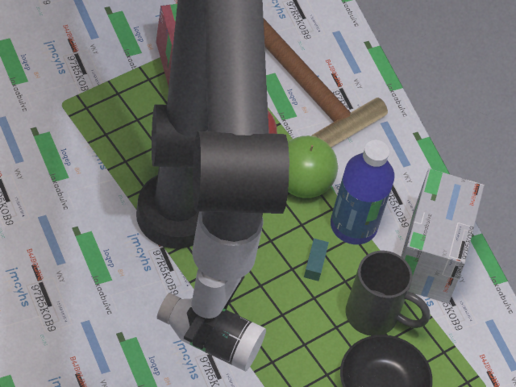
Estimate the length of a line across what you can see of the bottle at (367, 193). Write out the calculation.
Real size ~ 5.9 cm
Edges: (340, 185), (387, 199)
Apparent size = sqrt((387 - 340)**2 + (199 - 185)**2) = 49 px
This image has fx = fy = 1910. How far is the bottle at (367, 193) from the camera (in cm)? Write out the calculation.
Depth = focal length * real size / apparent size = 1910 * 5.9 / 49 = 230.0 cm
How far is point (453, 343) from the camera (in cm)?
234.6
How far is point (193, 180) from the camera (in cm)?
176.8
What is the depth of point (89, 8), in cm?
256.4
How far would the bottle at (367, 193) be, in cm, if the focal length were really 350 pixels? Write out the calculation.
Depth = focal length * real size / apparent size = 350 * 5.9 / 49 = 42.1 cm
